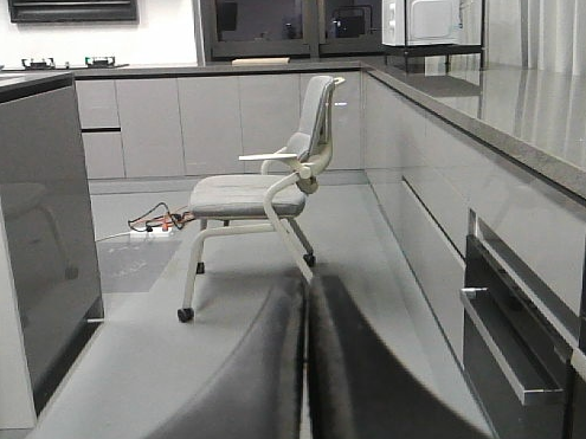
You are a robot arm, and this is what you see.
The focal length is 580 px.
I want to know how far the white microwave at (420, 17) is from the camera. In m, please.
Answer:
The z-distance from the camera to the white microwave at (420, 17) is 2.65 metres.
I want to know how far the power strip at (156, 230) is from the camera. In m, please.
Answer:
The z-distance from the camera to the power strip at (156, 230) is 3.25 metres.
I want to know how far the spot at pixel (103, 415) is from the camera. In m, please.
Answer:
The z-distance from the camera to the spot at pixel (103, 415) is 1.72 metres.
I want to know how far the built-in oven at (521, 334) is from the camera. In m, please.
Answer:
The z-distance from the camera to the built-in oven at (521, 334) is 1.17 metres.
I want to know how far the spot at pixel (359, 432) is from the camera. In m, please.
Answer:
The z-distance from the camera to the spot at pixel (359, 432) is 0.07 metres.
